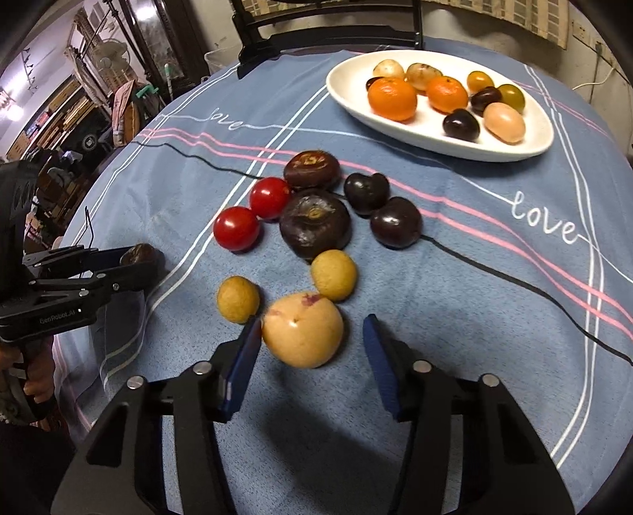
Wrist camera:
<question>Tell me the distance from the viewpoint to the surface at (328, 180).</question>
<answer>Looking through the camera, the surface at (328, 180) is about 16.3 cm away.</answer>
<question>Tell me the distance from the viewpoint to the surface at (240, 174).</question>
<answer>Looking through the camera, the surface at (240, 174) is about 21.2 cm away.</answer>
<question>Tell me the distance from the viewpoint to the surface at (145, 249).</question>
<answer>Looking through the camera, the surface at (145, 249) is about 16.3 cm away.</answer>
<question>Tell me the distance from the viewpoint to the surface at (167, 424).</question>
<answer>Looking through the camera, the surface at (167, 424) is about 11.3 cm away.</answer>
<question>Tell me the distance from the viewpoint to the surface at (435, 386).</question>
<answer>Looking through the camera, the surface at (435, 386) is about 6.3 cm away.</answer>
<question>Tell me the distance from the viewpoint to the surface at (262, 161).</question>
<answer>Looking through the camera, the surface at (262, 161) is about 21.1 cm away.</answer>
